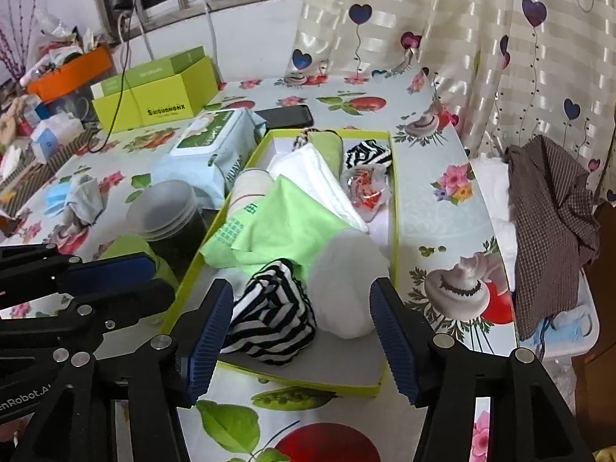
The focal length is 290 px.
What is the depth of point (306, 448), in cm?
13.6
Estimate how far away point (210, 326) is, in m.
0.088
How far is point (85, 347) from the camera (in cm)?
8.1
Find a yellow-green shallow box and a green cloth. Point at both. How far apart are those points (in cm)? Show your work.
Yellow-green shallow box: at (335, 364), depth ≈ 17.6 cm
Green cloth: at (288, 225), depth ≈ 23.1 cm
Gap in the image plane ≈ 9.8 cm
Depth gap = 23.1 − 17.6 = 5.5 cm
Total distance = √(gap in the image plane² + depth gap²) = √(9.8² + 5.5²) = 11.2 cm
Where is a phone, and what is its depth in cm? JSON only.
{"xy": [293, 117], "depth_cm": 44.3}
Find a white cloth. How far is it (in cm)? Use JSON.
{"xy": [304, 166], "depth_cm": 25.0}
